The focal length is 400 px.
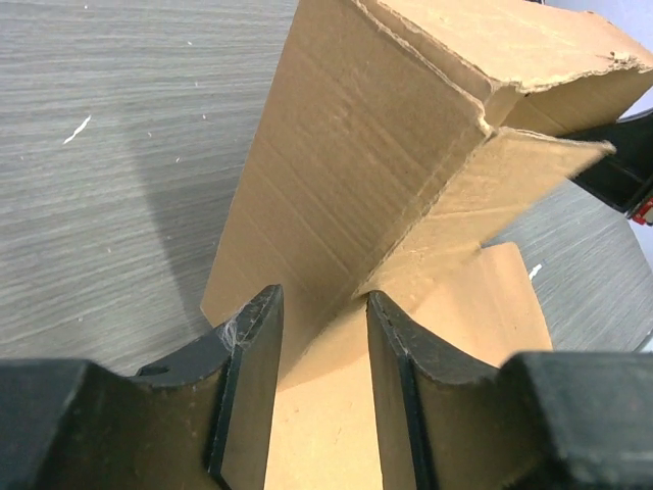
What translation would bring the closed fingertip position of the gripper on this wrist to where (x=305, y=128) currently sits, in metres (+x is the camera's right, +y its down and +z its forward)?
(-0.005, -0.056, -0.016)

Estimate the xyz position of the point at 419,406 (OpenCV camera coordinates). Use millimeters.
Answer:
(15, 26, 66)

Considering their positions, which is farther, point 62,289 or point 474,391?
point 62,289

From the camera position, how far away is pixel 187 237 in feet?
0.87

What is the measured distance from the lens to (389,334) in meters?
0.10

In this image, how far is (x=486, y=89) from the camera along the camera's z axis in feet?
0.30

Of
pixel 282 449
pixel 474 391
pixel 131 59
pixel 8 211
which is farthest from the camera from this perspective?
pixel 131 59

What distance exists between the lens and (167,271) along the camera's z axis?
0.828 ft

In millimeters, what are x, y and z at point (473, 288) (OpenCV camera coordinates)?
(138, 39, 375)

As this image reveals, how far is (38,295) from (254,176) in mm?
150

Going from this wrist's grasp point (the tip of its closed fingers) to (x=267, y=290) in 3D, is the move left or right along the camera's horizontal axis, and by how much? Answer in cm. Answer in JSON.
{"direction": "left", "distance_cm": 1.9}

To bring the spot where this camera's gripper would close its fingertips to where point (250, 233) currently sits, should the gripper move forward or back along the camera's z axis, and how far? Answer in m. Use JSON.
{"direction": "forward", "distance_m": 0.025}

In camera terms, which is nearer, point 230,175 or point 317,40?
point 317,40

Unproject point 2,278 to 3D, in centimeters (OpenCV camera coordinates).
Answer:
(-17.2, 1.7, 21.0)

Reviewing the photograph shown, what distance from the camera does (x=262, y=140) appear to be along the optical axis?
15.1 cm

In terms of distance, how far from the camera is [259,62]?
333 millimetres

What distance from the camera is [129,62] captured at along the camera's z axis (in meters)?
0.28

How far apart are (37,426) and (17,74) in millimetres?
291

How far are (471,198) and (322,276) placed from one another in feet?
0.19

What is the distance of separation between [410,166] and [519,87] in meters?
0.03

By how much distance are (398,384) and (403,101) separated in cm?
7.0

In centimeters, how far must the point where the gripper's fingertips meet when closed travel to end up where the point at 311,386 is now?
15.2

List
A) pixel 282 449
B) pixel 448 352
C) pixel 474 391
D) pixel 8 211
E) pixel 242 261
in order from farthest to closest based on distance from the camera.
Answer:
pixel 282 449
pixel 8 211
pixel 242 261
pixel 448 352
pixel 474 391

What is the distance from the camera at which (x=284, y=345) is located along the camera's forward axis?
18.5cm

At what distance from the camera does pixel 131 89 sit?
0.894 ft

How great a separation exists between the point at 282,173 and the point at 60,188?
16.6cm

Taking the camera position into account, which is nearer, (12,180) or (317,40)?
(317,40)
